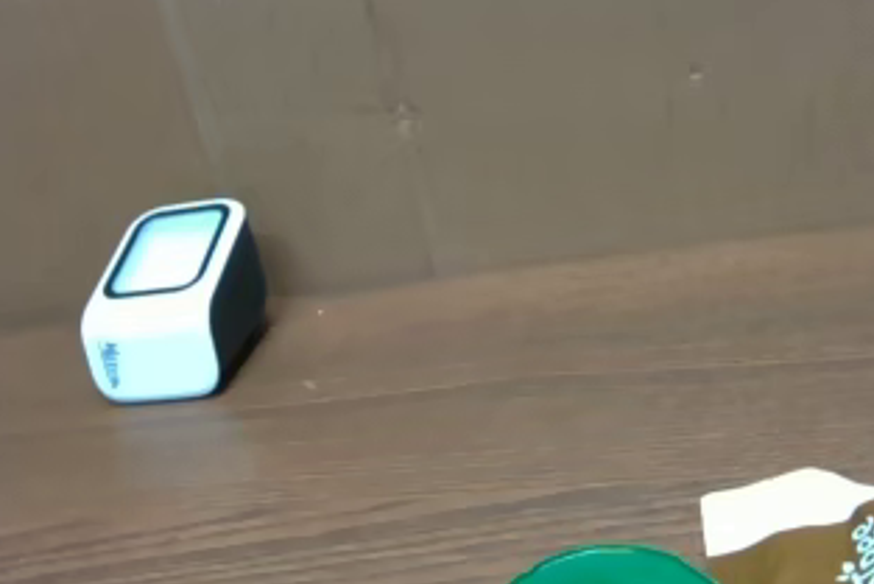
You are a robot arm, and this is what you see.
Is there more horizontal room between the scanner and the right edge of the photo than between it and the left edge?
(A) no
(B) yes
B
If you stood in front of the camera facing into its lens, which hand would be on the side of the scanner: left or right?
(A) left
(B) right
B
